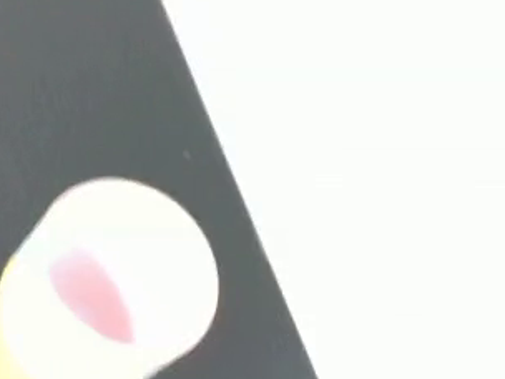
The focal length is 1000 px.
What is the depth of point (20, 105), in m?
0.596
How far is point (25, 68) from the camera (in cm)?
60.9
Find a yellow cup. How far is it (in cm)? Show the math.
Pixel: (105, 295)
Endpoints: (16, 255), (162, 366)
Size in the image = √((162 - 16)² + (366 - 255)²) = 183 px
Physical size ≈ 7.9 cm
Depth = focal length × physical size / size in the image = 1000 × 7.9 / 183 = 43.2 cm
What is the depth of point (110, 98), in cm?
63.3
